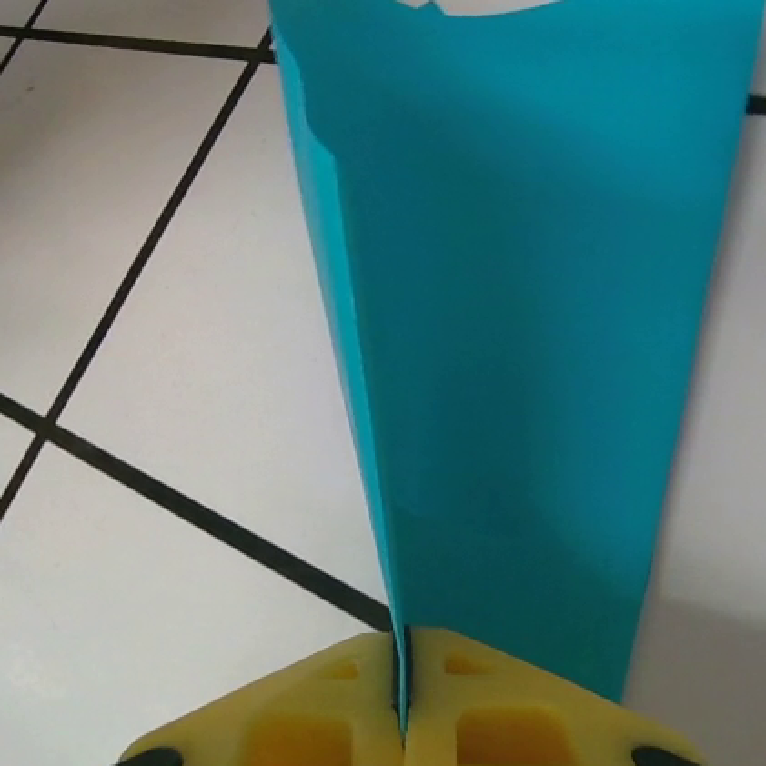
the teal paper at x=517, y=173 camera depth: 0.126 m
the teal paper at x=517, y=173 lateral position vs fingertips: right 0.020 m
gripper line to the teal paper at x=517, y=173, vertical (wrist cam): up 0.053 m
